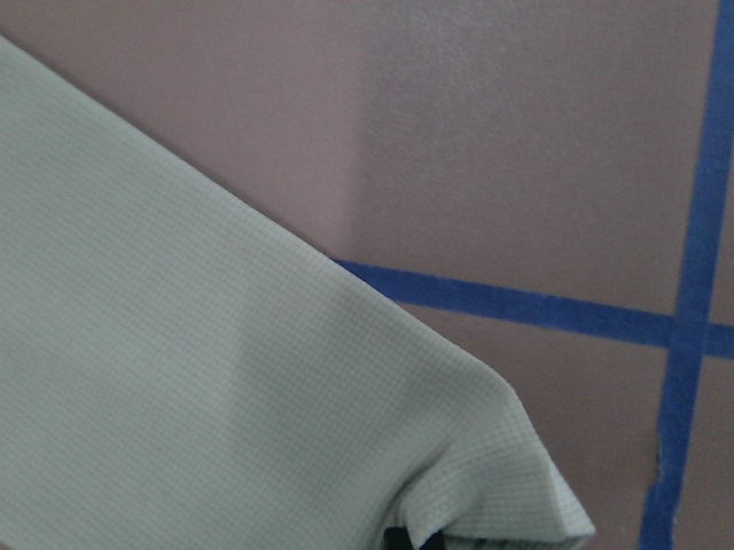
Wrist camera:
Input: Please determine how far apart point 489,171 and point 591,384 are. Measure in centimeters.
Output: About 7.3 cm.
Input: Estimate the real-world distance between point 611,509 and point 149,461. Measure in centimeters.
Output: Straight line: 14.4 cm.
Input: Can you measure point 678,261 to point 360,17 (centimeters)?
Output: 12.6 cm
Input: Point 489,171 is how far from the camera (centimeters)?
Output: 16.7 cm or so.
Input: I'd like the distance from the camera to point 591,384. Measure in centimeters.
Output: Looks like 16.2 cm.
